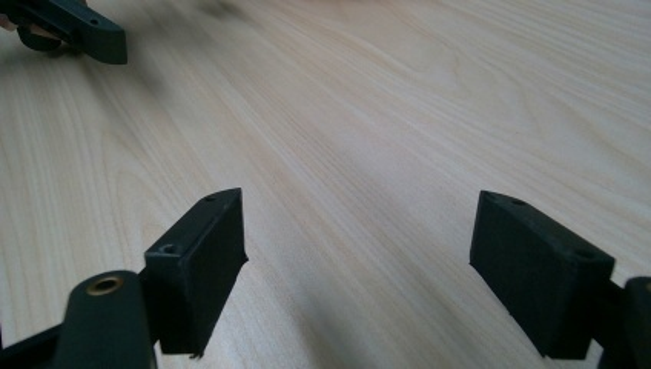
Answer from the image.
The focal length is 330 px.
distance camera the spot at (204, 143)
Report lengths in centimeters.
around 17.9 cm

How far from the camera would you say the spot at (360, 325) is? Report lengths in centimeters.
around 11.6 cm

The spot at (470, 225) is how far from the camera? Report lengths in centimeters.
around 13.0 cm

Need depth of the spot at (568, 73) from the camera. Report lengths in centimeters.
around 16.6 cm

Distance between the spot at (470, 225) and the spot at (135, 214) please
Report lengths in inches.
around 5.9 in

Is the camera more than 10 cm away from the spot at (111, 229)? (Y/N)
Y

